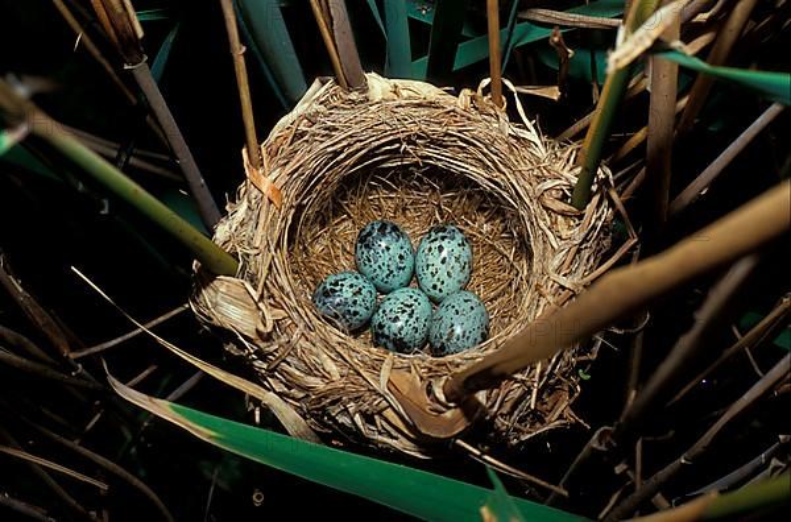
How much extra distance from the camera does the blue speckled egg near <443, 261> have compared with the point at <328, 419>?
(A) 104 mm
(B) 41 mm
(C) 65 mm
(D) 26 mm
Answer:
A
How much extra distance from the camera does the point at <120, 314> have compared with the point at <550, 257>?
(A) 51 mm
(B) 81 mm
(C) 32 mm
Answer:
B
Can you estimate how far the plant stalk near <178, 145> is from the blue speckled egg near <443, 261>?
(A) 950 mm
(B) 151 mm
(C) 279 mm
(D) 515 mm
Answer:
B
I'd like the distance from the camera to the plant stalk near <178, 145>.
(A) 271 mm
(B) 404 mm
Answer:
B
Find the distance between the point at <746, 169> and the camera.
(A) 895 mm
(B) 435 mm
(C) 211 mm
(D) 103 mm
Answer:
B
